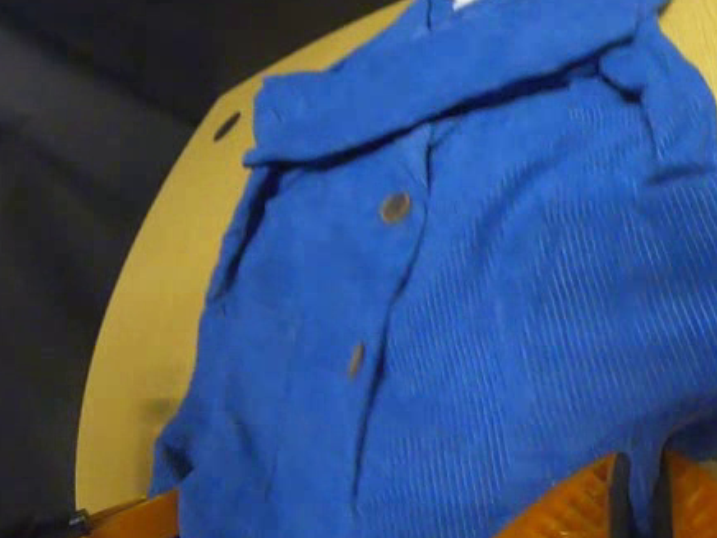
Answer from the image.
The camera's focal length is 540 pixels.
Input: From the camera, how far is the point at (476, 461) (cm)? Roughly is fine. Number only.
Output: 20
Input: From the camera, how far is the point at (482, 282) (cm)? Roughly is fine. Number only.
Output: 25
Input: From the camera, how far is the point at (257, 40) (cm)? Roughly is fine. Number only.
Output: 77
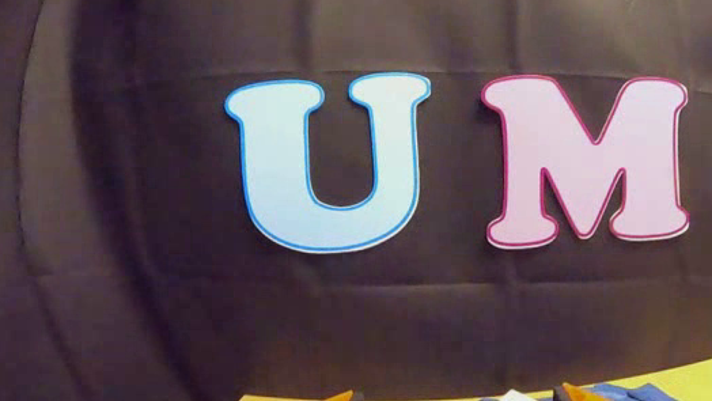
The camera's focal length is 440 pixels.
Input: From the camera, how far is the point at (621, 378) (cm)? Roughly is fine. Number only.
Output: 64
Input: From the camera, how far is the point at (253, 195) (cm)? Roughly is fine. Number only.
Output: 69
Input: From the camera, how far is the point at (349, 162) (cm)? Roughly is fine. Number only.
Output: 67
